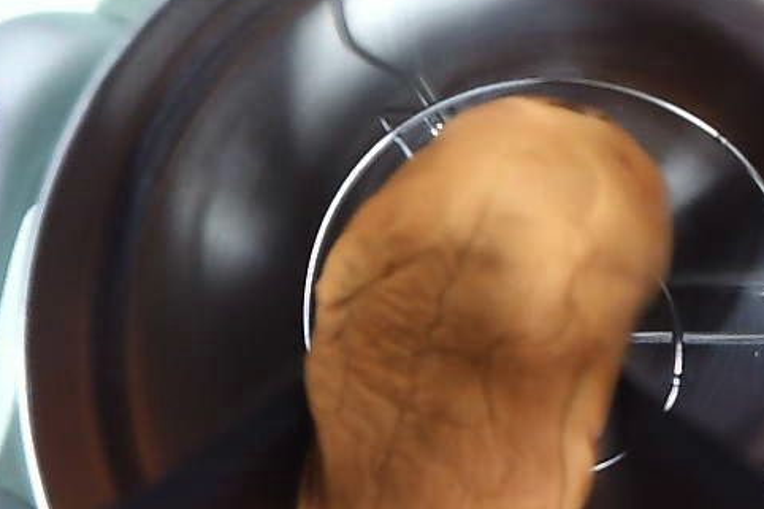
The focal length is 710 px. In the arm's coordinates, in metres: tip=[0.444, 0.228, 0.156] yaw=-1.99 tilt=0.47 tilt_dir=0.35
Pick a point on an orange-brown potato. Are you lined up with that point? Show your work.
Orange-brown potato: at (477, 359)
Going straight down, the gripper lands at: (463, 399)
Offset right in the picture ≈ 0.010 m
Offset up in the picture ≈ 0.013 m
Picture right, in the arm's axes = (cos(yaw), sin(yaw)) = (cos(-1.99), sin(-1.99)) = (-0.407, -0.913)
Picture up, in the arm's axes = (-sin(yaw), cos(yaw)) = (0.913, -0.407)
Move = offset right · picture right + offset up · picture up = 0.010 · (-0.407, -0.913) + 0.013 · (0.913, -0.407) = (0.008, -0.014) m
New position = tip + move = (0.444, 0.228) + (0.008, -0.014) = (0.452, 0.214) m
Length of the move = √(0.008² + (-0.014)²) = 0.016 m
Lined up (within 0.02 m)? 0.016 < 0.02, so yes
